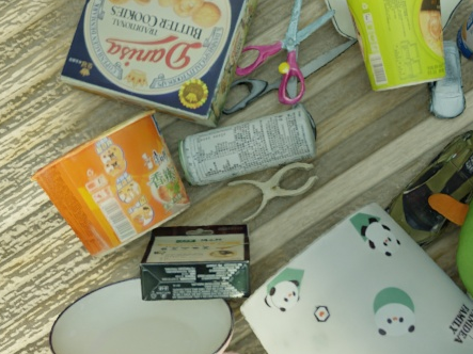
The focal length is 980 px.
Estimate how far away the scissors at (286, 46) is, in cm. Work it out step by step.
Edge pixels: (329, 9), (236, 112)
Actual size parallel to the image plane ≈ 15.7 cm
Size in pixels = √((329 − 236)² + (112 − 9)²) = 139 px
Distance from the camera = focal length × actual size / size in pixels = 980 × 15.7 / 139 = 110.7 cm
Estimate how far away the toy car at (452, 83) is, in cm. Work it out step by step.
Edge pixels: (447, 40), (447, 118)
Actual size parallel to the image plane ≈ 9.0 cm
Size in pixels = 118 − 40 = 78 px
Distance from the camera = focal length × actual size / size in pixels = 980 × 9.0 / 78 = 113.1 cm
